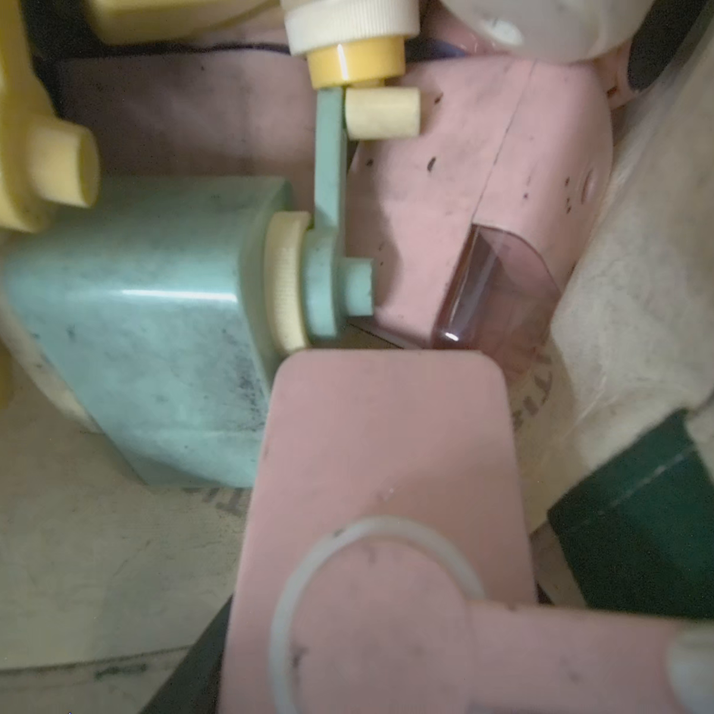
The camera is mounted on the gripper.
In this image, the depth of the pink pencil sharpener seen at (384, 470) is roughly 77 millimetres.
The sideways and vertical offset from the gripper's axis to the pink pencil sharpener seen at (384, 470) is 3 millimetres right and 37 millimetres up.
